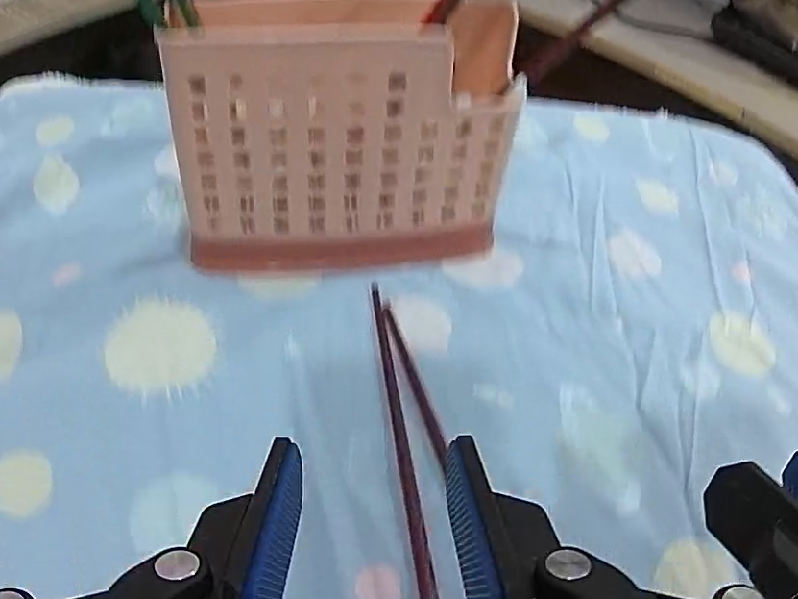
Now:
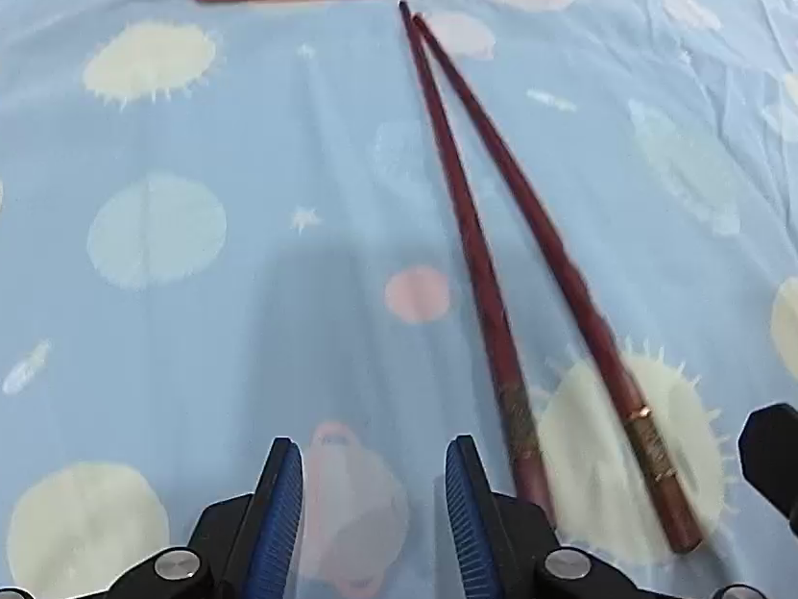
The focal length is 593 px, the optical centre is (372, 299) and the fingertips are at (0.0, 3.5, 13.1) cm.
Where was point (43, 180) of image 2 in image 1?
[86, 466]
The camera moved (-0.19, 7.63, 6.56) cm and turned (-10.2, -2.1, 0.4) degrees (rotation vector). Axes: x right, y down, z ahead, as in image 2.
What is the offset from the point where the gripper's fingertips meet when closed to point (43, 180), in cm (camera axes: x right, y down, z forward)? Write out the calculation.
In image 1: (86, 466)
Lens distortion: too large to triangulate
Estimated depth ≈ 19.0 cm
Right of the camera ≈ -12.0 cm
Down from the camera ≈ -4.3 cm
From the fingertips = (right, down, depth) − fingertips = (-12.0, -4.3, 19.0) − (0.0, 3.5, 13.1) = (-12.0, -7.8, 5.9) cm
Between the fingers? no
